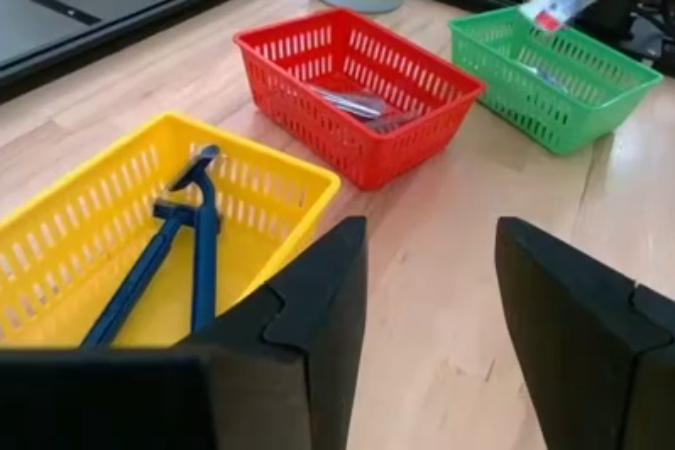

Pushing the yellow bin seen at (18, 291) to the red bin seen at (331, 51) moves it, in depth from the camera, farther
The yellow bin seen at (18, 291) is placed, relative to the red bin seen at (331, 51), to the left in this shot.
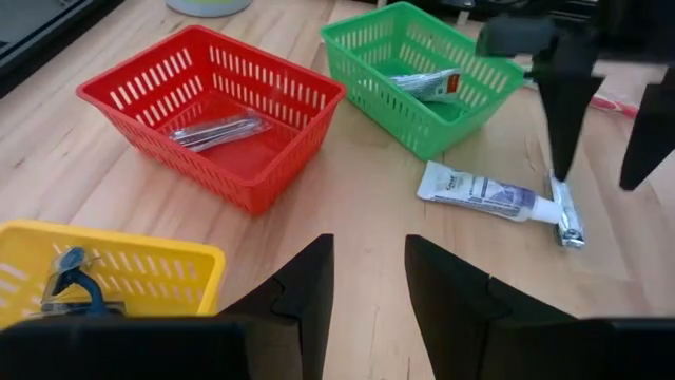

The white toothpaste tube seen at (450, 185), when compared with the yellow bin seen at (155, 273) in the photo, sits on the right.
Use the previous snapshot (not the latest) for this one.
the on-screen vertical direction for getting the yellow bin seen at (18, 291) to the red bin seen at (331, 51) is up
